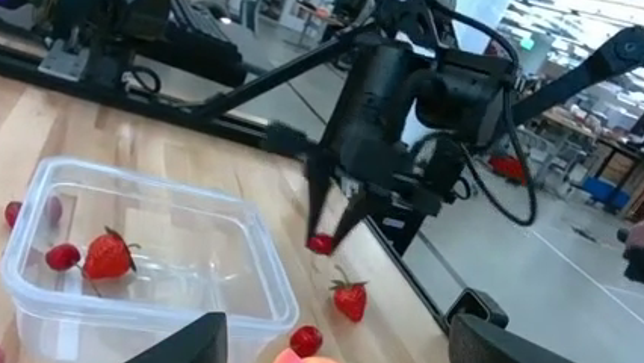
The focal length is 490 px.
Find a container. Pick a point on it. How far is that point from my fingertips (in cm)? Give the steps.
Where the fingertips would meet: at (341, 333), depth ≈ 11.0 cm
Container: at (206, 257), depth ≈ 44.1 cm
Ahead = object depth − fingertip depth = 44.1 − 11.0 = 33.1 cm
Right of the fingertips ≈ -9.1 cm
Down from the fingertips ≈ -1.0 cm
Straight-line distance = √(ahead² + right² + down²) = √(33.1² + (-9.1)² + (-1.0)²) = 34.3 cm
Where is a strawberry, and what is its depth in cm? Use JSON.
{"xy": [346, 289], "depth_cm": 45.6}
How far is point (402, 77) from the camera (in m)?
0.421
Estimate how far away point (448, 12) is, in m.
0.402
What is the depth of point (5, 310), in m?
0.307
